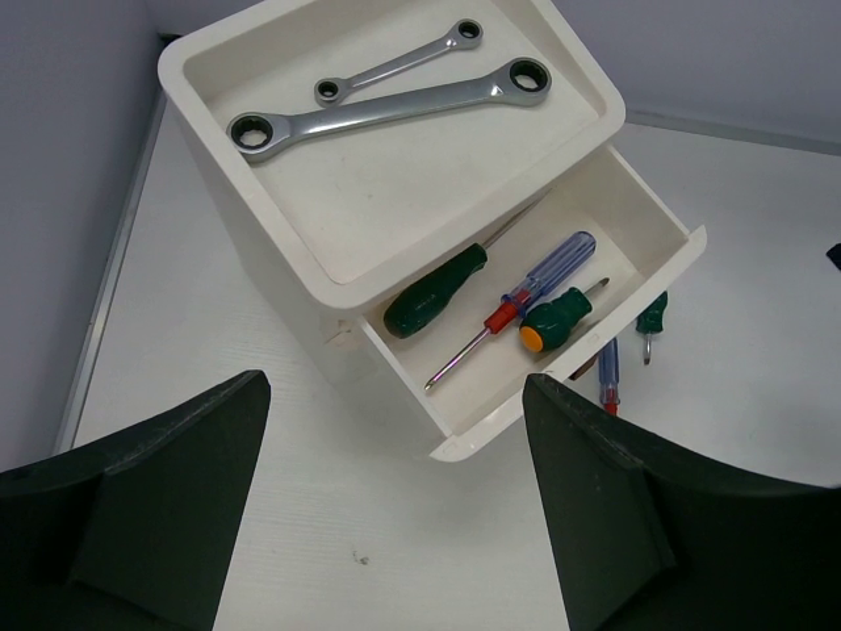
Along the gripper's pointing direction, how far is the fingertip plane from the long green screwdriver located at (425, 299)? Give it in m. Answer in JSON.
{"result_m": 0.166}
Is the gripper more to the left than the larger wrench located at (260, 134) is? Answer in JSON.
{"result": false}
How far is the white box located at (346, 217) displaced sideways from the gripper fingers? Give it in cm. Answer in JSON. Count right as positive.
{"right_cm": -4.0}
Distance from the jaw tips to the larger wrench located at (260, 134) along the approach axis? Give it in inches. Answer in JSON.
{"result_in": 9.0}
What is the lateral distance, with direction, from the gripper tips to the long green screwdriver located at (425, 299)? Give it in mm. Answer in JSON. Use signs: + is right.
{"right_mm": 12}
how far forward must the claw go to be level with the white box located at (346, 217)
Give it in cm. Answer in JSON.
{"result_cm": 17.9}
